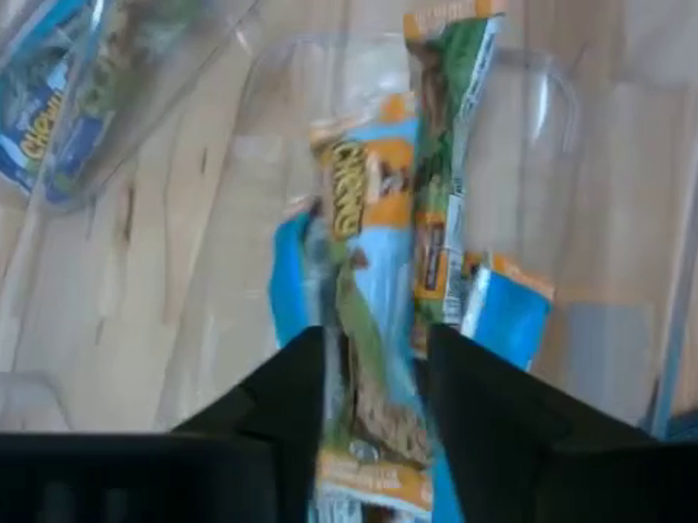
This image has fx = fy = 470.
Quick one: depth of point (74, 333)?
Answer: 22.3 centimetres
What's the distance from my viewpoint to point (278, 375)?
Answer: 7.8 centimetres
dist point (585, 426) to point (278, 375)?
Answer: 4.6 centimetres
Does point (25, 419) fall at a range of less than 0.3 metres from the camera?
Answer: yes
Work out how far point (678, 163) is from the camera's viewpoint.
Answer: 18.2 centimetres
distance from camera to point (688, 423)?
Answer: 17.5 centimetres
